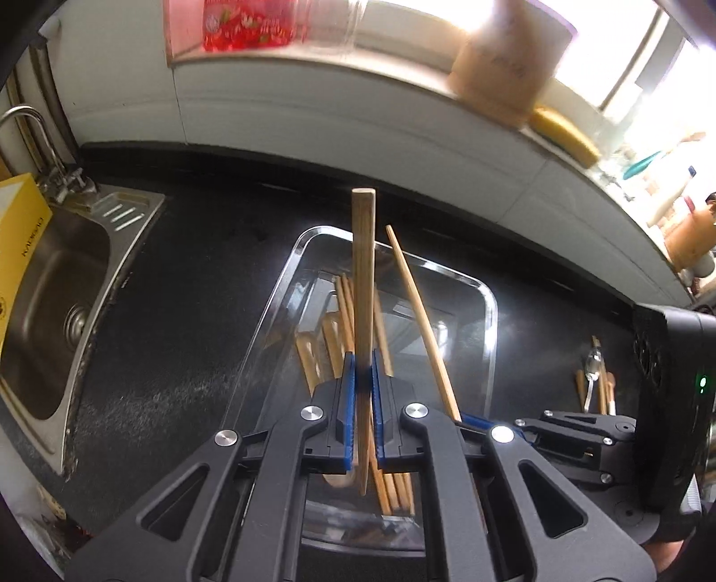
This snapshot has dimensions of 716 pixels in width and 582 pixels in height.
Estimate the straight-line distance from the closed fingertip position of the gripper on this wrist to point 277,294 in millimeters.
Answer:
115

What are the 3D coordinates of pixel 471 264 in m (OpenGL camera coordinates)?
(0.148, 0.034, -0.339)

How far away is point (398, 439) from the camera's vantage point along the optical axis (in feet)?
0.233

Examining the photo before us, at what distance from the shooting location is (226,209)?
11.88 inches

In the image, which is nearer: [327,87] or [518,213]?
[327,87]

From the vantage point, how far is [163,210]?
0.926 feet

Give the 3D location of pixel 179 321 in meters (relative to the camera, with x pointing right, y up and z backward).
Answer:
(-0.180, -0.031, -0.233)

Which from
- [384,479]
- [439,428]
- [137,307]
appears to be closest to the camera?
[439,428]

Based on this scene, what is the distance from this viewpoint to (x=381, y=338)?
0.259m

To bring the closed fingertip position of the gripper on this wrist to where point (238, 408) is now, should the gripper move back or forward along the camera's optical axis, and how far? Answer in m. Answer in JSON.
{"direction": "forward", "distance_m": 0.046}

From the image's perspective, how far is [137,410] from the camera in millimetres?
183

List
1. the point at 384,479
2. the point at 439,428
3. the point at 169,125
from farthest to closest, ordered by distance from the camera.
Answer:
the point at 169,125, the point at 384,479, the point at 439,428

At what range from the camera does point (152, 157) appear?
0.979 feet

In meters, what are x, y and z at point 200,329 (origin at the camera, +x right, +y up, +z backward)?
(-0.155, -0.038, -0.235)

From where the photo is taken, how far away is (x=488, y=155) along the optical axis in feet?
0.806

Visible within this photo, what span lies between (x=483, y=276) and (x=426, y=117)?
21.0cm

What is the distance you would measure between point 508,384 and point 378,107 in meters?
0.333

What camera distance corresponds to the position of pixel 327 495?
0.627 feet

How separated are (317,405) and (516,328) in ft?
1.021

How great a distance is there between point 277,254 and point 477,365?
23.6 cm

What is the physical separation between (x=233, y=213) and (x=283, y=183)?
0.075 meters

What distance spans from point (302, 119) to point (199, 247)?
0.183 metres

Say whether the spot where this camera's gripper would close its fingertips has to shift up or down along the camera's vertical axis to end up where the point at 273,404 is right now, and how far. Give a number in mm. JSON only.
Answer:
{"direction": "down", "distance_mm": 65}

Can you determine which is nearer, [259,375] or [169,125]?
[259,375]

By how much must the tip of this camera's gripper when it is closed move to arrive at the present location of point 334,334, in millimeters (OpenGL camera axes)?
(-22, -5, -119)

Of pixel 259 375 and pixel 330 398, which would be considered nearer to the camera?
pixel 330 398

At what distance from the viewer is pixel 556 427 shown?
0.390ft
